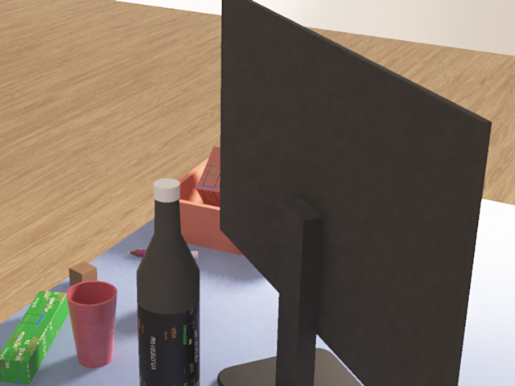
Which is closer to the camera if you compare the surface at (185,34) and the box located at (33,338)?
box located at (33,338)

Can you tell me whether the cube located at (82,273) or the cup located at (92,321) is closer to the camera?
cup

Which one is farther, camera-wise: the surface at (200,166) or the surface at (150,260)?
surface at (200,166)

Is the surface at (482,223) in front of the bottle located at (168,299), as seen from the camera? (yes/no)
no

Give the depth of the surface at (305,148) relative to the camera. I need it in cm. Just the number.
109

How much distance separates the camera from the surface at (104,357) in cm? Just the number.
127

